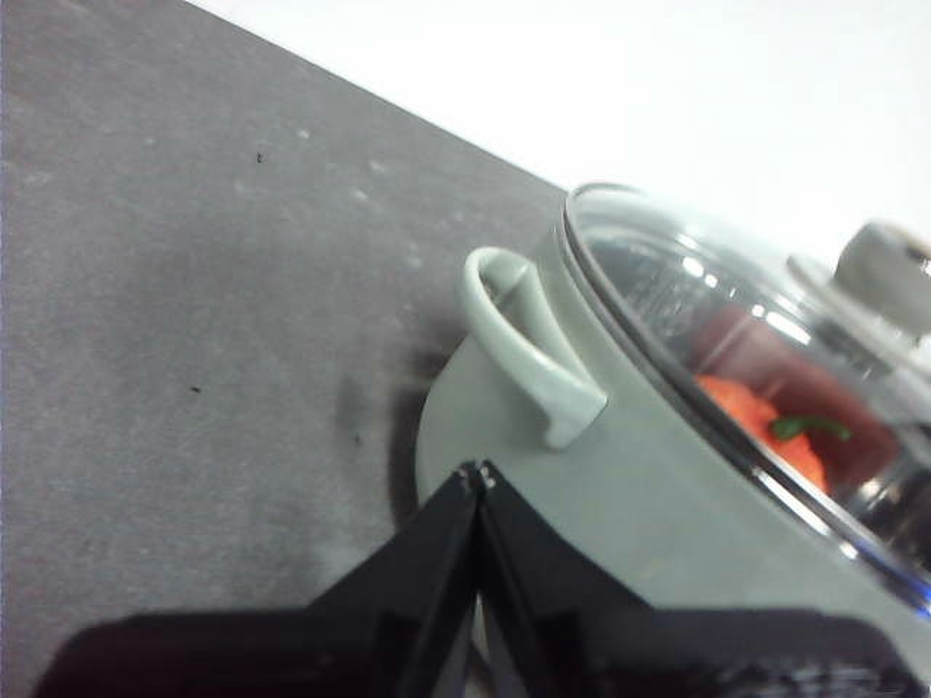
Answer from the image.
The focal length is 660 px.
Compute the left/right, up/down and forward/back components of the move to the side handle at (527, 348), in the hand frame. (Unit: cm) Right by 1 cm, up by 1 cm and forward by 6 cm
